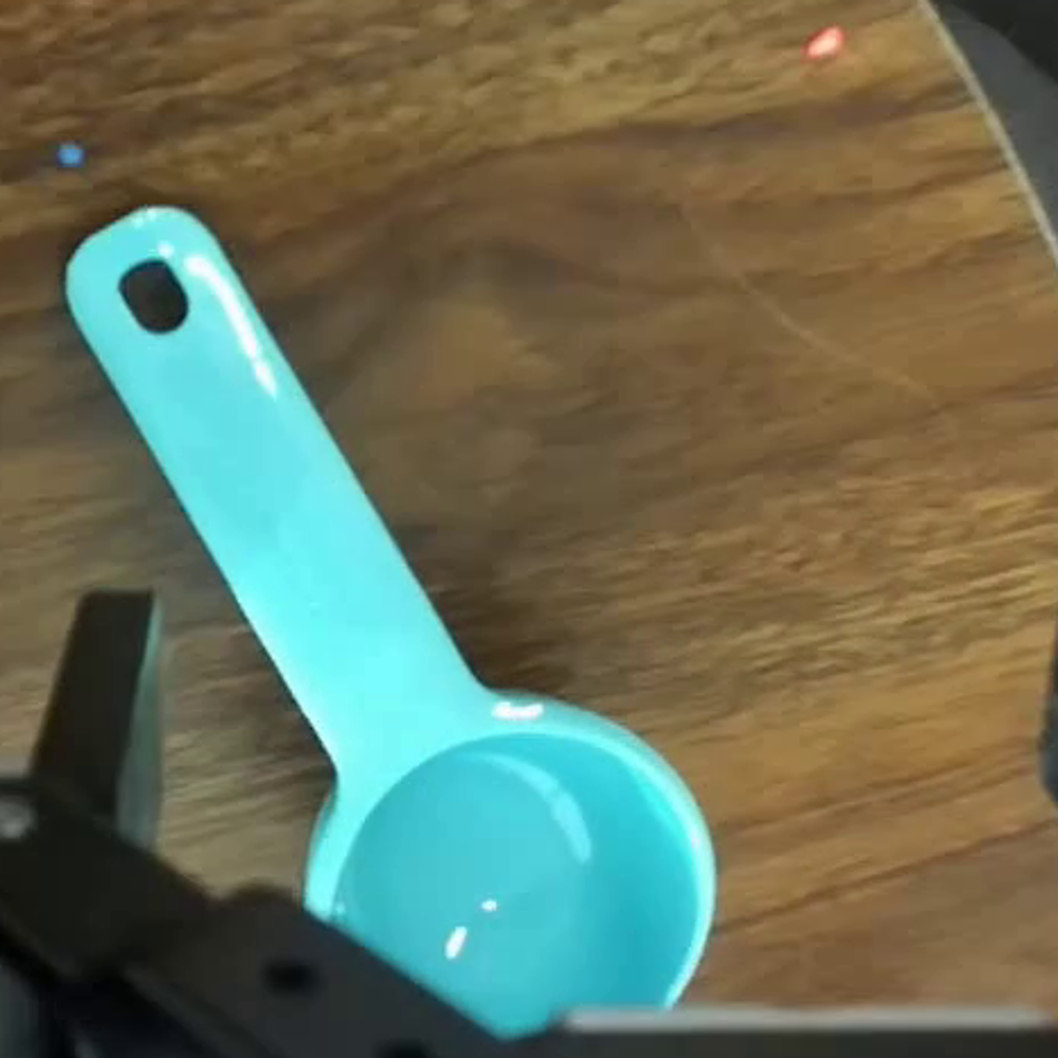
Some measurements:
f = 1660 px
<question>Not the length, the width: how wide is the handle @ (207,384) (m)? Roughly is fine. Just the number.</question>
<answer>0.02</answer>
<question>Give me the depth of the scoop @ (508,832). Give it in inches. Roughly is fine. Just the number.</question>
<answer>10</answer>
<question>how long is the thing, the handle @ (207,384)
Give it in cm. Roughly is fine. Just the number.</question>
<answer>9</answer>
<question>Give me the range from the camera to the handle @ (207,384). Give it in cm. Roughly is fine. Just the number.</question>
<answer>23</answer>
